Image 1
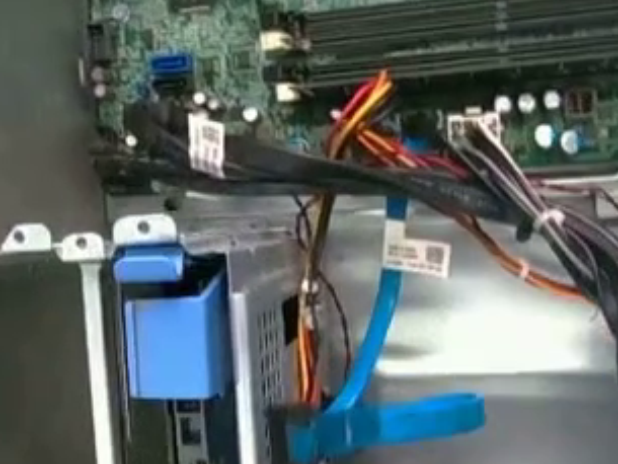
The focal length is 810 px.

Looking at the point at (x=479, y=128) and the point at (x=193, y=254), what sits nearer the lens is the point at (x=193, y=254).
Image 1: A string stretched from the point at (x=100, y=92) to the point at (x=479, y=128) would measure 0.16 metres.
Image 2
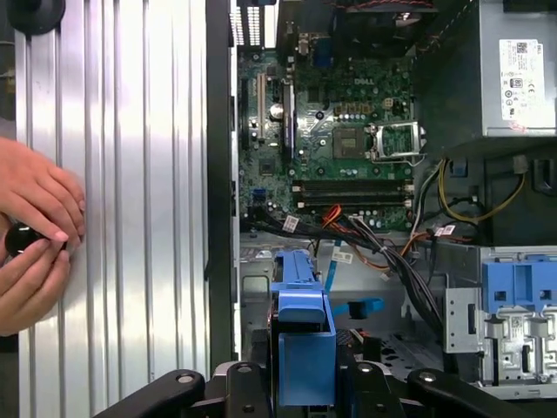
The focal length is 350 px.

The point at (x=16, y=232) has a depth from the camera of 0.42 metres.
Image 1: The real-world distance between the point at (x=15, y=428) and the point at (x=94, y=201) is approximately 0.12 metres.
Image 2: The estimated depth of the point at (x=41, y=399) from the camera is 0.47 metres.
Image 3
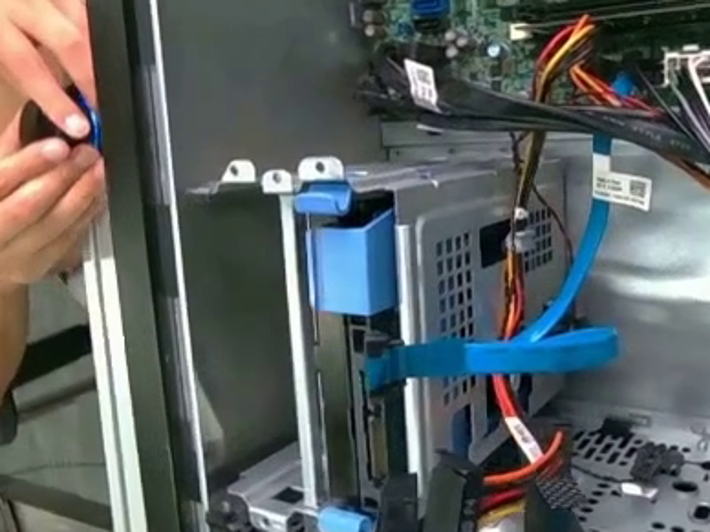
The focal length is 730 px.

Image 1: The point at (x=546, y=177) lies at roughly 0.32 metres from the camera.
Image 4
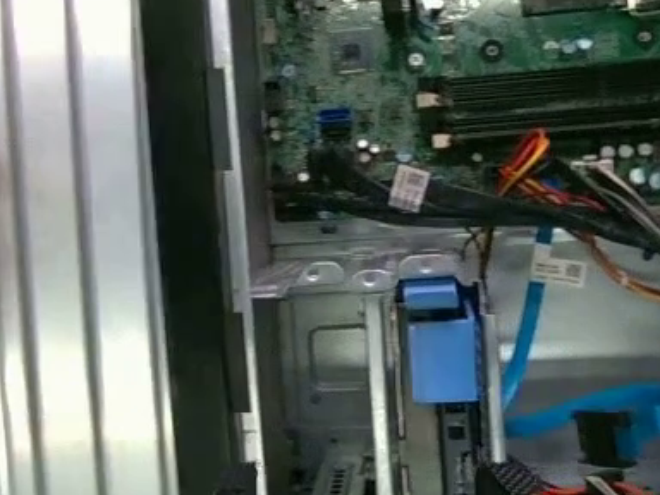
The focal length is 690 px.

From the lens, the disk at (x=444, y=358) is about 0.22 metres away.
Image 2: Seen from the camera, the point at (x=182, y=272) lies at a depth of 0.47 metres.
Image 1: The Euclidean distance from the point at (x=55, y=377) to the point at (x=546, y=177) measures 0.21 metres.
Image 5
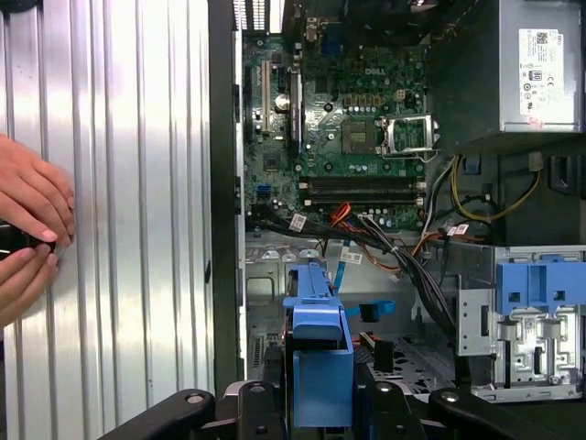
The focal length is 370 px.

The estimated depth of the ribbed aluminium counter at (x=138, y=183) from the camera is 0.46 metres.
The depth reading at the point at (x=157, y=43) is 0.46 metres.
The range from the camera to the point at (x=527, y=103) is 0.33 metres.
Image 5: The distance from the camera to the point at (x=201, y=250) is 0.46 metres.
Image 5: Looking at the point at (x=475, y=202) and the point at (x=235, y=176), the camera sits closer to the point at (x=235, y=176).
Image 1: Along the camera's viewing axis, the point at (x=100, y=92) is 0.34 metres out.
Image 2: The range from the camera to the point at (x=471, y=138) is 0.35 metres.
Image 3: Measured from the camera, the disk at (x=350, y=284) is 0.22 metres away.
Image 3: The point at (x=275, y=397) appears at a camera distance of 0.32 metres.
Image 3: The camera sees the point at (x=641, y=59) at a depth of 0.26 metres.
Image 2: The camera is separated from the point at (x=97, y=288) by 0.47 metres.
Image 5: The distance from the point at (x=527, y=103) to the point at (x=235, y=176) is 0.28 metres.
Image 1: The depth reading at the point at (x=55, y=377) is 0.31 metres.
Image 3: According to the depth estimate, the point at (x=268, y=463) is 0.30 metres from the camera.
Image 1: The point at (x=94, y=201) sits 0.35 metres from the camera.
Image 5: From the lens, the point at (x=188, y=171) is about 0.46 metres away.
